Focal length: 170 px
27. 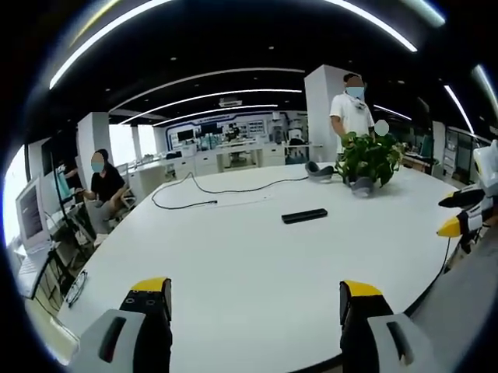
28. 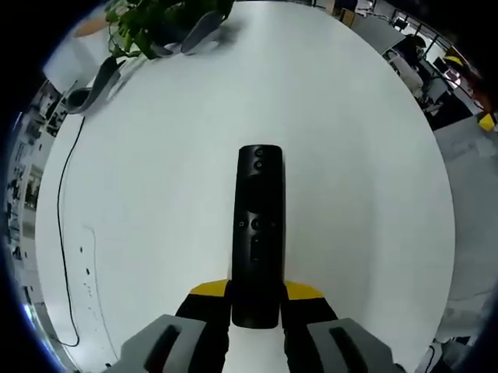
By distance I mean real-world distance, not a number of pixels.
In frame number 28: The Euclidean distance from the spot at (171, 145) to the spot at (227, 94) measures 9.0 cm.
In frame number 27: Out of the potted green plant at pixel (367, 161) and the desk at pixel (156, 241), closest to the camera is the desk.
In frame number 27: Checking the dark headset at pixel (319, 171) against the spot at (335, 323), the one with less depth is the spot at (335, 323).
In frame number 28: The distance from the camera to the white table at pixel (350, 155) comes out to 14.7 cm.
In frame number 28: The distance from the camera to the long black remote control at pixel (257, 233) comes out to 11.0 cm.
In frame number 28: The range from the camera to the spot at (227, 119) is 15.6 cm.
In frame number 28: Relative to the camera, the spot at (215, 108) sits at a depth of 16.1 cm.
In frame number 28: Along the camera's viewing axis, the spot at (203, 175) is 14.2 cm out.
